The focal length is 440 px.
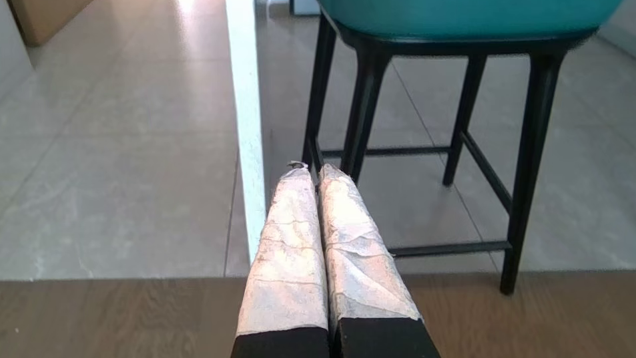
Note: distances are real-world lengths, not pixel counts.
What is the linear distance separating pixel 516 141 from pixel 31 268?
1429 mm

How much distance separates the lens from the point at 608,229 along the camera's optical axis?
3.721ft

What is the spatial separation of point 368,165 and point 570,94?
36.14 inches

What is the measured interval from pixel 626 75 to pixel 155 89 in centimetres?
183.9

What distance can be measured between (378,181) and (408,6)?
74.1 cm

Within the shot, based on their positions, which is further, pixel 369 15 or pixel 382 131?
pixel 382 131

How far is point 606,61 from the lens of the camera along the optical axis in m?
1.941

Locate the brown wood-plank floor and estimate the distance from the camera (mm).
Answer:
(48,345), 789 mm

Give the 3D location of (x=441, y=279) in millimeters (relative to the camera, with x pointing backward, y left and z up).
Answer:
(-978, -271, -224)

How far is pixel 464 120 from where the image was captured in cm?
108.7

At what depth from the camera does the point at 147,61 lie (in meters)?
1.884

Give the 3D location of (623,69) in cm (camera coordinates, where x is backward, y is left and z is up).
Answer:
(-187.2, -121.2, 43.4)

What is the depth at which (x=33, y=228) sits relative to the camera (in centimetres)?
103.4

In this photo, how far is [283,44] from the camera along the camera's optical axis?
6.712ft

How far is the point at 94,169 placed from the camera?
1235 mm

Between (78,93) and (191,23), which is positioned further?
(191,23)

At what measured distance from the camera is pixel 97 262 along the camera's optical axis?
0.957 meters

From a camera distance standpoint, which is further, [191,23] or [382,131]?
[191,23]
